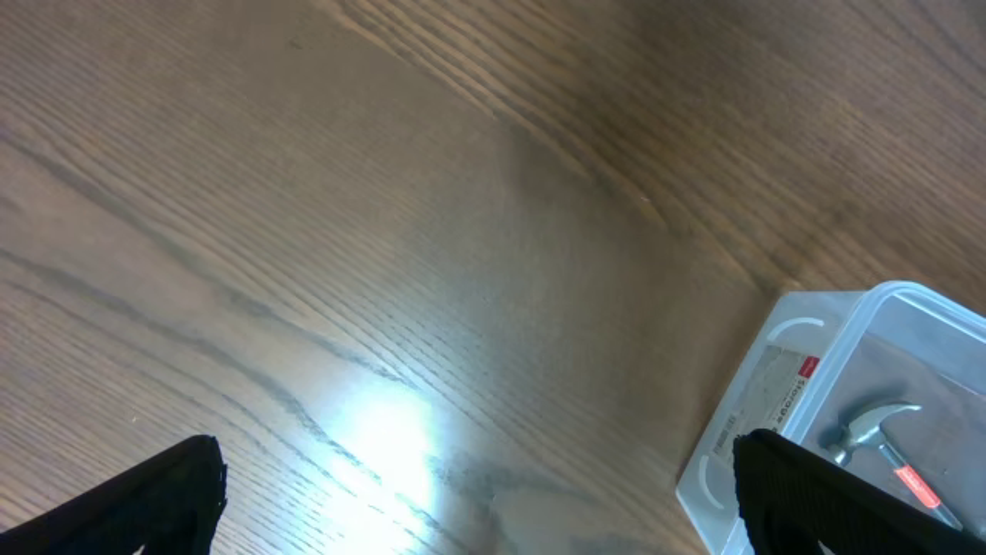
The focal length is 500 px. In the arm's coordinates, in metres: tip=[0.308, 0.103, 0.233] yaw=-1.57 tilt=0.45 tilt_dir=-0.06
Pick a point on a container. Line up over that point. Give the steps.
Container: at (817, 380)
Where the gripper would land: (484, 326)
Offset right in the image: about 0.166 m
Offset up in the image: about -0.016 m
Image right, in the arm's axes = (cos(yaw), sin(yaw)) = (cos(-1.57), sin(-1.57)) = (0.001, -1.000)
Image up, in the arm's axes = (-sin(yaw), cos(yaw)) = (1.000, 0.001)
Move = offset right * image right + offset up * image up = 0.166 * (0.001, -1.000) + (-0.016) * (1.000, 0.001) = (-0.016, -0.166) m
Target = tip + move = (0.308, 0.103) + (-0.016, -0.166) = (0.292, -0.063) m
Distance to move = sqrt((-0.016)^2 + (-0.166)^2) = 0.167 m
Lined up already (within 0.02 m)? 0.167 >= 0.02, so no
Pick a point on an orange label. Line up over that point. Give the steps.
Orange label: at (905, 472)
Where the gripper would land: (484, 326)
Offset right in the image: about 0.288 m
Offset up in the image: about -0.096 m
Image right, in the arm's axes = (cos(yaw), sin(yaw)) = (cos(-1.57), sin(-1.57)) = (0.001, -1.000)
Image up, in the arm's axes = (-sin(yaw), cos(yaw)) = (1.000, 0.001)
Move = offset right * image right + offset up * image up = 0.288 * (0.001, -1.000) + (-0.096) * (1.000, 0.001) = (-0.096, -0.288) m
Target = tip + move = (0.308, 0.103) + (-0.096, -0.288) = (0.212, -0.185) m
Distance to move = sqrt((-0.096)^2 + (-0.288)^2) = 0.304 m
Lined up already (within 0.02 m)? 0.304 >= 0.02, so no
